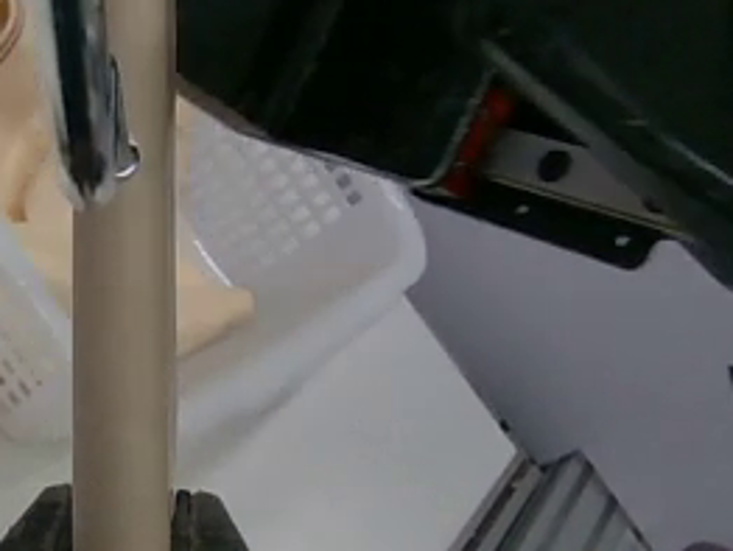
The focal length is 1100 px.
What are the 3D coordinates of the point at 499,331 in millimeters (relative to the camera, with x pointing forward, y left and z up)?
(790, -90, -40)

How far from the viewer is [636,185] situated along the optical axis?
0.133 metres

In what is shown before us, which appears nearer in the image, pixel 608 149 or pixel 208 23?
pixel 608 149

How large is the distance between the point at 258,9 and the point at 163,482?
118mm

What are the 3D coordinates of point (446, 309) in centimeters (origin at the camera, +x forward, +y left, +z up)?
(79.7, -5.4, -2.5)

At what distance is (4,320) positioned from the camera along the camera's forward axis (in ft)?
1.306

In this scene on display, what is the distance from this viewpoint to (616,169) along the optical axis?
0.131 metres

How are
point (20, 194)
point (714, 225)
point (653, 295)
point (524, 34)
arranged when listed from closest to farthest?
point (524, 34) → point (714, 225) → point (20, 194) → point (653, 295)

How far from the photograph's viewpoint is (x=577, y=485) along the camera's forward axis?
778 millimetres

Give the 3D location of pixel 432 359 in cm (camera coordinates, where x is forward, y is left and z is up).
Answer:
(73.6, -4.1, -5.6)

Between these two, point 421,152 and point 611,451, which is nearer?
point 421,152

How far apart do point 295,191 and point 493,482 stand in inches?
9.61

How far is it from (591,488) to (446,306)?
0.533 ft

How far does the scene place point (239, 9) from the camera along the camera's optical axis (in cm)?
20.4

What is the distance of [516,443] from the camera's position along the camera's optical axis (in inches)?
31.49

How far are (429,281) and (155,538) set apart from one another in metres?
0.687

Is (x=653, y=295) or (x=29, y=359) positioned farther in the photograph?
(x=653, y=295)

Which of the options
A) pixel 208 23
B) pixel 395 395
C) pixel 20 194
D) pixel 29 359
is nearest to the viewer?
pixel 208 23

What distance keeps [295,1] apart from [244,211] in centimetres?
39.4

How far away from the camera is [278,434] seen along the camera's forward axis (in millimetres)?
583

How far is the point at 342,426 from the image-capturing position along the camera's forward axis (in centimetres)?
62.9

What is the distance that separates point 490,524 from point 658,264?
0.644 ft

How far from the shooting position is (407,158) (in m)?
0.207
